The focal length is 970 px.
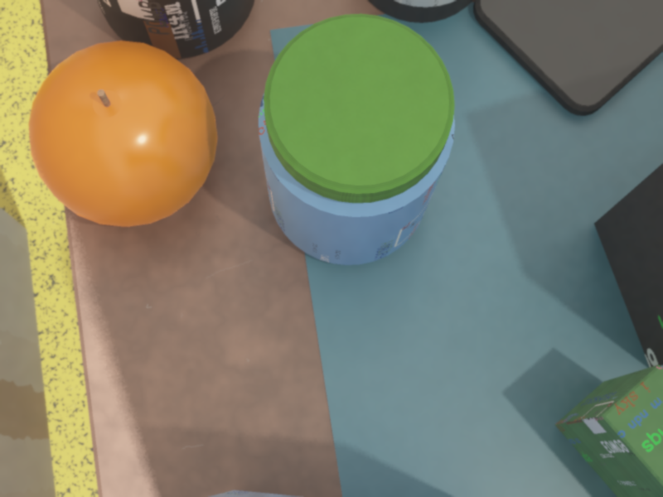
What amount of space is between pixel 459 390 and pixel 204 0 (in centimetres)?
17.9

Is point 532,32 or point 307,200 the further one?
point 532,32

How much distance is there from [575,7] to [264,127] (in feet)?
0.549

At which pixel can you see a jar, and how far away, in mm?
(355, 136), 297 mm

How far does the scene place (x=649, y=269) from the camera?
1.165 feet

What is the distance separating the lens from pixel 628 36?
0.407 m

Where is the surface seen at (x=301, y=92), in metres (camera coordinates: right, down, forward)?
(-0.009, -0.048, 0.300)

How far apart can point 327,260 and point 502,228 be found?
74 mm

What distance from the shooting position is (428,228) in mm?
395

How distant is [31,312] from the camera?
99.2 cm

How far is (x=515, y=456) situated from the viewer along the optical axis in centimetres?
37.6

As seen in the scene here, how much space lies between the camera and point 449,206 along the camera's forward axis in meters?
0.398

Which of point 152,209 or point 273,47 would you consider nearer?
point 152,209

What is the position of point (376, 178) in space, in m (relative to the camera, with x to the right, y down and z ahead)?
(0.014, -0.021, 0.294)

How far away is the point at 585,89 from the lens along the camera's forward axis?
15.80 inches

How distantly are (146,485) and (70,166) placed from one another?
0.125m

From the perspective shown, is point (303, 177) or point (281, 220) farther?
point (281, 220)

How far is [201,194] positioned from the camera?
39.8 centimetres
